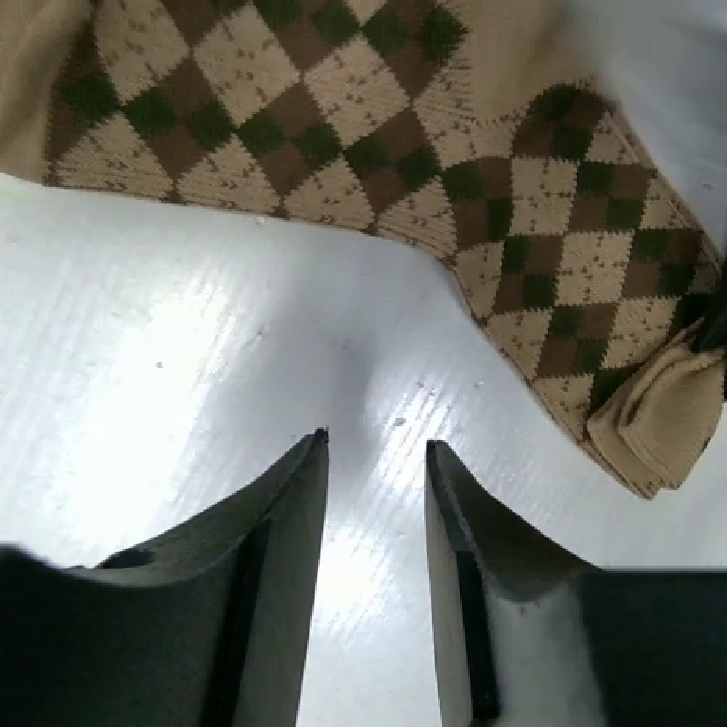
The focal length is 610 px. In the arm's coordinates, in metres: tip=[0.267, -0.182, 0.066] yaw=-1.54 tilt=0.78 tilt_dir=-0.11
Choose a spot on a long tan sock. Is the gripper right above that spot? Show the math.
Long tan sock: pixel (445, 128)
Going straight down, the gripper lands at: (359, 411)
Error right in the picture ≈ 0.025 m
Error up in the picture ≈ 0.091 m
Picture right, in the arm's axes = (cos(yaw), sin(yaw)) = (cos(-1.54), sin(-1.54)) = (0.031, -1.000)
Picture up, in the arm's axes = (-sin(yaw), cos(yaw)) = (1.000, 0.031)
Move = error right * picture right + error up * picture up = 0.025 * (0.031, -1.000) + 0.091 * (1.000, 0.031) = (0.092, -0.022) m
Goal = tip + move = (0.267, -0.182) + (0.092, -0.022) = (0.359, -0.204) m
Distance to move = sqrt(0.092^2 + (-0.022)^2) = 0.095 m
Lined up (within 0.02 m)? 0.095 >= 0.02, so no
